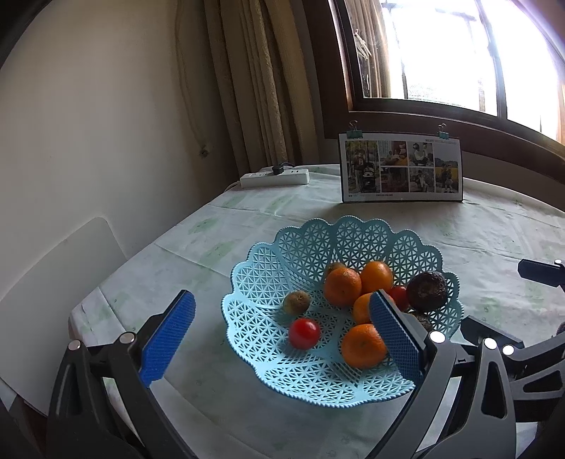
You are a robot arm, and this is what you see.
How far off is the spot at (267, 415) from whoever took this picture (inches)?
5.1
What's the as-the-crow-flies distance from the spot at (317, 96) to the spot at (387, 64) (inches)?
19.0
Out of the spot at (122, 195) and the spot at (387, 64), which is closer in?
spot at (122, 195)
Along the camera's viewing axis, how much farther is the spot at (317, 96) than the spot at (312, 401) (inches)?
26.8
